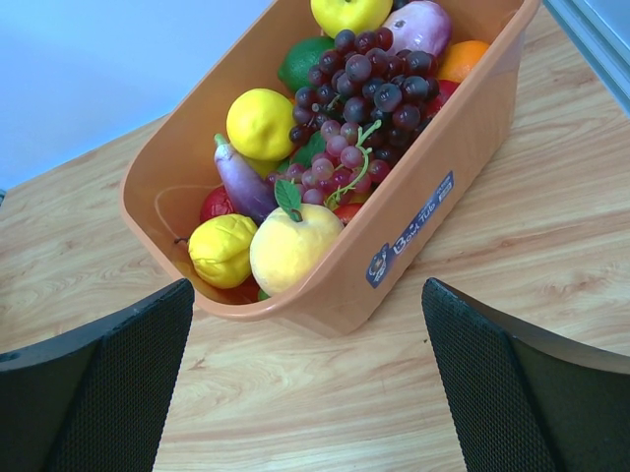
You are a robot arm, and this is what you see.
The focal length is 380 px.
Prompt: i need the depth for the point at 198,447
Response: approx. 40.2cm

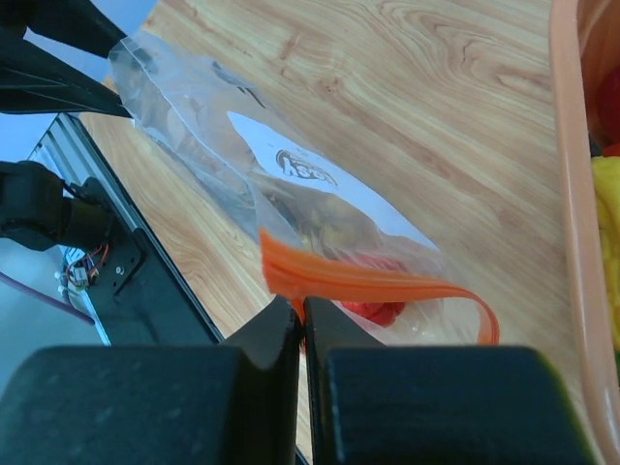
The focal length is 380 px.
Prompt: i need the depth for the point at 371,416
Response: approx. 3.0cm

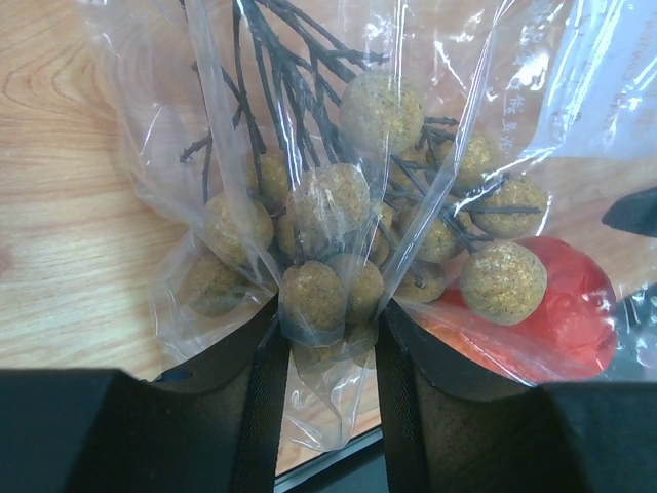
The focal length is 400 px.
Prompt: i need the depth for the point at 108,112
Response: approx. 13.8cm

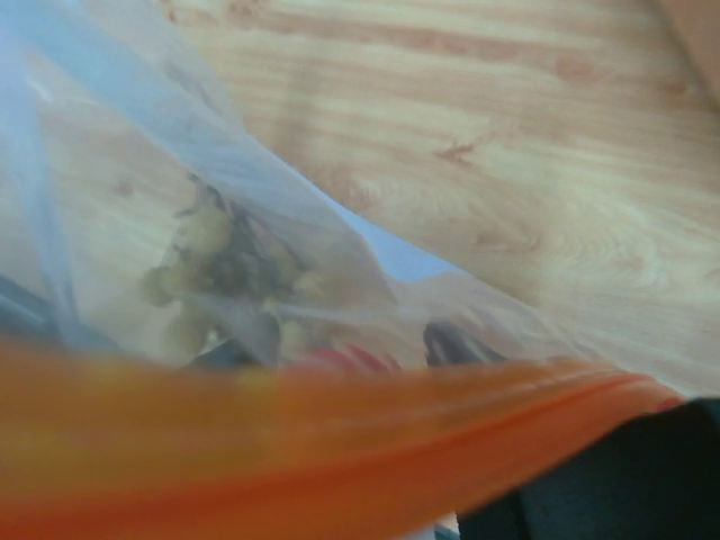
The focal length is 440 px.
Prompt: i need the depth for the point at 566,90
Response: approx. 23.4cm

